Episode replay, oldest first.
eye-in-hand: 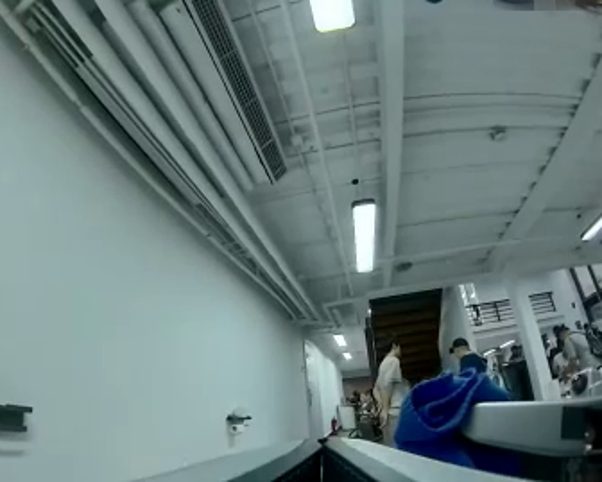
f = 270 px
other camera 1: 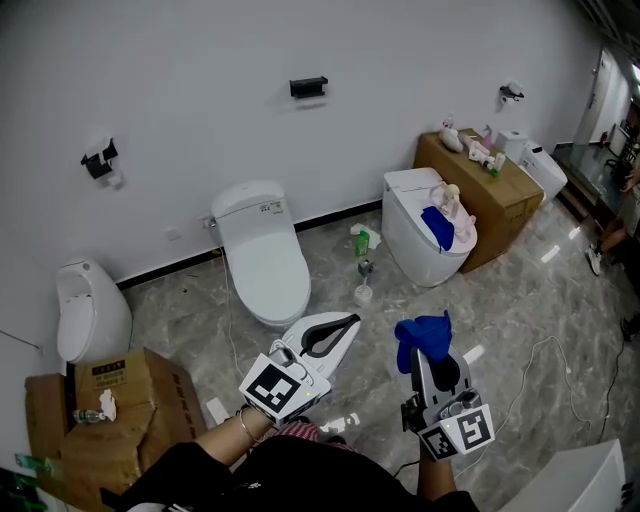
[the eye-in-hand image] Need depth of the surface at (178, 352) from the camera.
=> 165 cm
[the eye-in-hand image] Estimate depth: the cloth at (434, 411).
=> 12 cm
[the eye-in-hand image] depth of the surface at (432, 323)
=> 404 cm
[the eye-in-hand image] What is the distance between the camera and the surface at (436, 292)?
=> 391 cm
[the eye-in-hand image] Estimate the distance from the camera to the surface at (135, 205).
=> 165 cm
